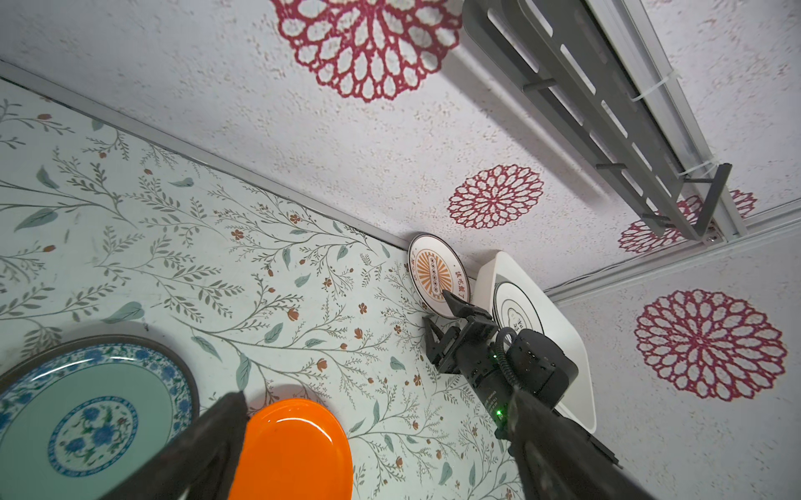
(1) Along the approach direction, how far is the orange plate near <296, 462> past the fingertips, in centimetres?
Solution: 11.8 cm
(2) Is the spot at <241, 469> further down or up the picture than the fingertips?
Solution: down
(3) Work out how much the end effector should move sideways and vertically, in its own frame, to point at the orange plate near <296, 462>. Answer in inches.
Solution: left 3.4 in, down 9.9 in
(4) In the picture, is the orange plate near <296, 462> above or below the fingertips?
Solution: below
